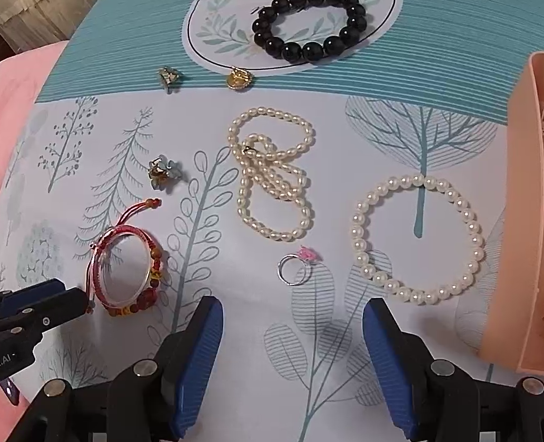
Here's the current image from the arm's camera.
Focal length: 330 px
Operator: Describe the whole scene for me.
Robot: Several pieces of jewelry are spread out on a pale surface with a leaf and branch pattern and a teal band near the top. They include beaded strands, a ring with a pink decoration, a red bracelet and a few small metallic pieces. Dark gripper parts reach in from the bottom, and the edge of a pinkish-orange container shows on the right.
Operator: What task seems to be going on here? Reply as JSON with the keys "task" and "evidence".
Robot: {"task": "picking up or sorting jewelry", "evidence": "gripper fingers are positioned over a surface with small pieces of jewelry spread out"}
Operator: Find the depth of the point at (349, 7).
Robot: 8.0 in
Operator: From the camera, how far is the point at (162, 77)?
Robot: 9.2 in
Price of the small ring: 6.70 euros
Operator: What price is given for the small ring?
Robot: The price given for the small ring is 6.70 euros.
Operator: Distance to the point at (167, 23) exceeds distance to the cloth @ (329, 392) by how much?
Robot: 4.9 in
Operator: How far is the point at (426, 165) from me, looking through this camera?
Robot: 6.7 in
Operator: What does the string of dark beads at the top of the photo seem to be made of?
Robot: It seems to be made of shiny black beads, possibly glass, polished stone or plastic.
